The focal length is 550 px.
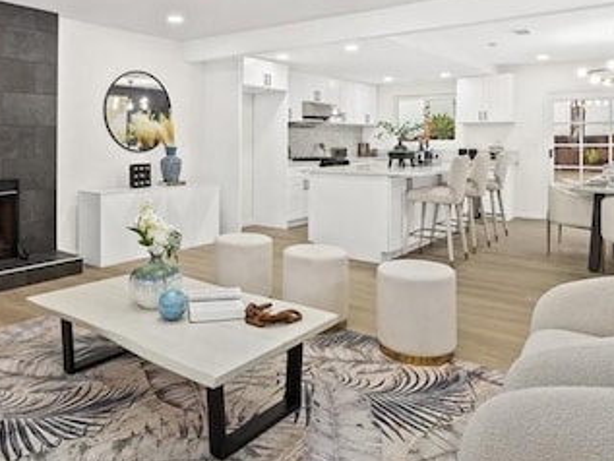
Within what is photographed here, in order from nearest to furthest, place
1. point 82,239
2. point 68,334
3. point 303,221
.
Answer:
point 68,334 < point 82,239 < point 303,221

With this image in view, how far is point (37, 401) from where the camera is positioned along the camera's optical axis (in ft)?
8.27

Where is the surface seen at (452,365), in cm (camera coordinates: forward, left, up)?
(307, -75, -69)

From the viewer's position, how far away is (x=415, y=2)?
457 centimetres

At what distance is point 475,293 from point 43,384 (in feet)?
10.3

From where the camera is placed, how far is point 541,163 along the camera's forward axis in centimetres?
849

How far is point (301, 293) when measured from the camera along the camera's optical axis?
3.52m

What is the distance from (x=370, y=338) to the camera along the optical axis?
344 cm

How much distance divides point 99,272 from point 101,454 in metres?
3.09

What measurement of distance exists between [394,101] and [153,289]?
7840 mm

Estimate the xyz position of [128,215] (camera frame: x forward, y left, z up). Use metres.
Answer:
(5.36, 1.78, 0.16)

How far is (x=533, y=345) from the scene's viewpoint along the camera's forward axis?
208cm

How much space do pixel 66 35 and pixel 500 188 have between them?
548 cm

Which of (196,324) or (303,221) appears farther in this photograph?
(303,221)

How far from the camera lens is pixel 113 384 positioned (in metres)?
2.72

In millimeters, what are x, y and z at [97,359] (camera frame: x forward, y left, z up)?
(2915, 1111, -667)

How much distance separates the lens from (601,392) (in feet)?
4.38

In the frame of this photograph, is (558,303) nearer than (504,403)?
No

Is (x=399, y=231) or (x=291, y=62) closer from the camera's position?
(x=399, y=231)

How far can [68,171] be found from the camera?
205 inches

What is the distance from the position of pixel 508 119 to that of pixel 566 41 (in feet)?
6.76

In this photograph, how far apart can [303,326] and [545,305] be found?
99 centimetres

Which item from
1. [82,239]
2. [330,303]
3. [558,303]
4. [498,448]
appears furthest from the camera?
[82,239]
